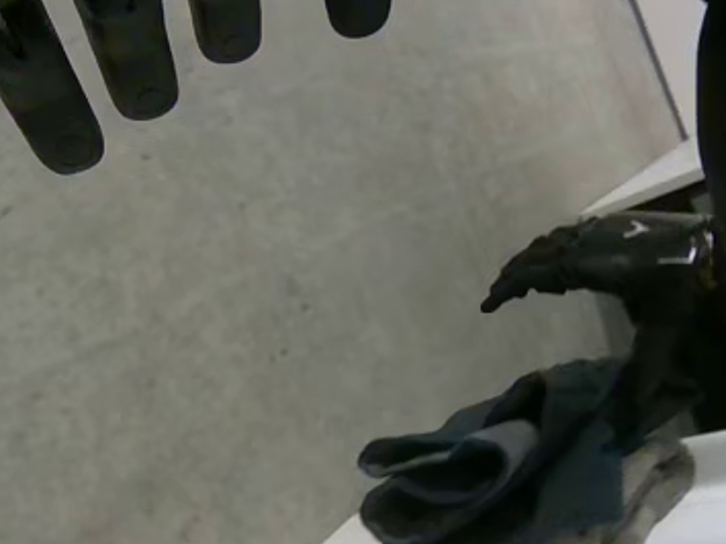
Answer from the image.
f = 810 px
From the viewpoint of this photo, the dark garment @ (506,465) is 519 mm away.
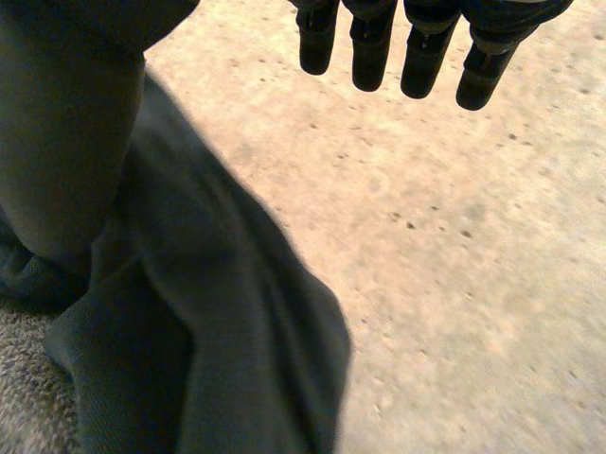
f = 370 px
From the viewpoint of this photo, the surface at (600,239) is 481 mm away.
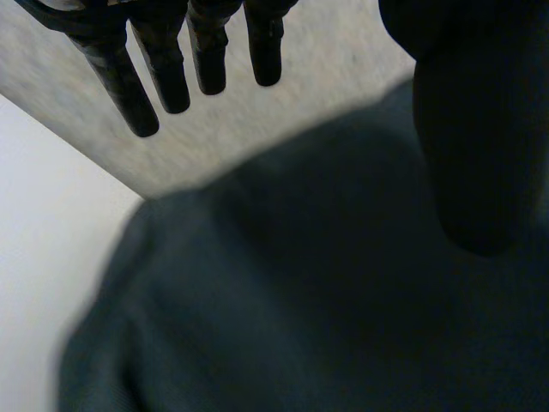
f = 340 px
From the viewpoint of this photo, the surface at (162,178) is 507 mm away.
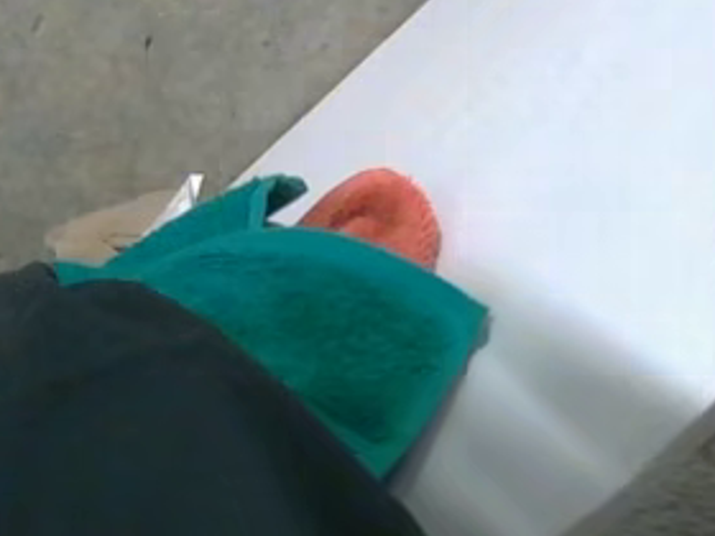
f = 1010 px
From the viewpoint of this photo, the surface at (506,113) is 434 mm away.
